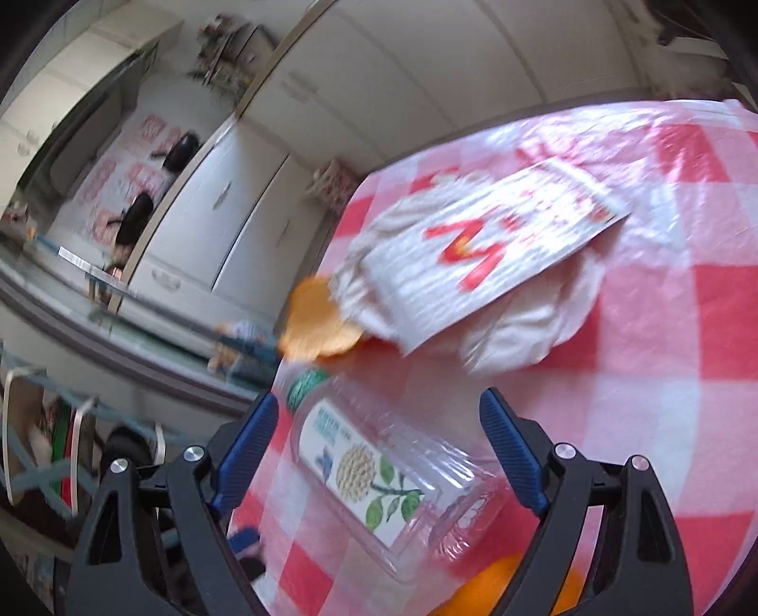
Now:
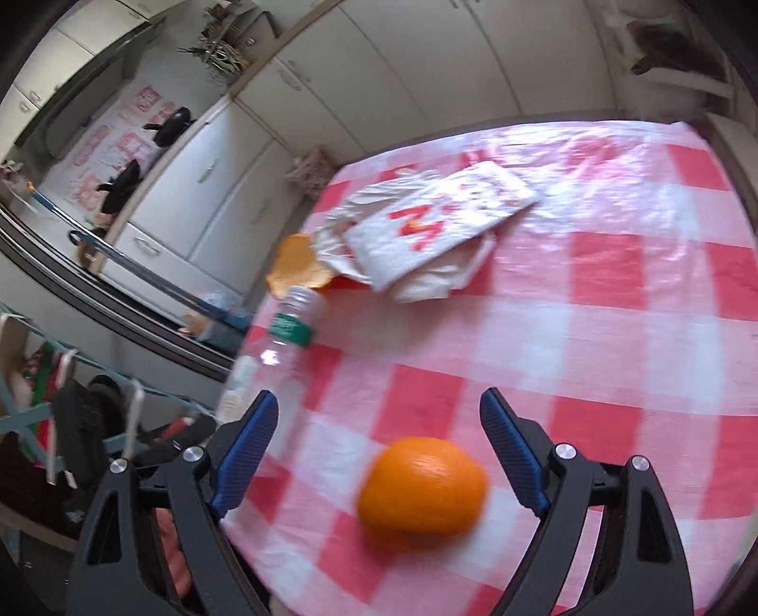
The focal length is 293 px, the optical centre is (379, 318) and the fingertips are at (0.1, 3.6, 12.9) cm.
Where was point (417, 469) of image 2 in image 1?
out of view
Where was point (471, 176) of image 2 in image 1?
[534, 178]
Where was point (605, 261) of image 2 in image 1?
[732, 311]
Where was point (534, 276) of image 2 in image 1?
[655, 337]
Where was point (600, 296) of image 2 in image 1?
[732, 368]
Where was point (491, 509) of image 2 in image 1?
out of view
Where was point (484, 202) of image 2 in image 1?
[558, 215]
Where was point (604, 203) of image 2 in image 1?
[718, 219]
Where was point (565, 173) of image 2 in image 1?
[661, 173]
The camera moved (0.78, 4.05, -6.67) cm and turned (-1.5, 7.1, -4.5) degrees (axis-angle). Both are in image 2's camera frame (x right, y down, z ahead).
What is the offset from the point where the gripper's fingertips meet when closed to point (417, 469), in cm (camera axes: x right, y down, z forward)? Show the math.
Same point in image 1: out of view, so can't triangulate
Depth by eye ≈ 11.9 cm
Right of the camera ≈ 1.7 cm
Down from the camera ≈ 6.8 cm
Offset = (right, down, depth) − fingertips = (1.7, 6.8, 11.9) − (0.1, 3.6, 12.9) = (1.6, 3.2, -1.0) cm
Is that point where the fingertips would close? no
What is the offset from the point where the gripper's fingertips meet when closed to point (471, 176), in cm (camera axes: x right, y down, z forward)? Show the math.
Same point in image 1: (534, 178)
Lens distortion: too large to triangulate
Depth by eye ≈ 20.4 cm
Right of the camera ≈ 7.3 cm
Down from the camera ≈ -11.3 cm
Offset = (right, down, depth) − fingertips = (7.3, -11.3, 20.4) − (0.1, 3.6, 12.9) = (7.2, -14.9, 7.5) cm
Is that point where the fingertips would close? no
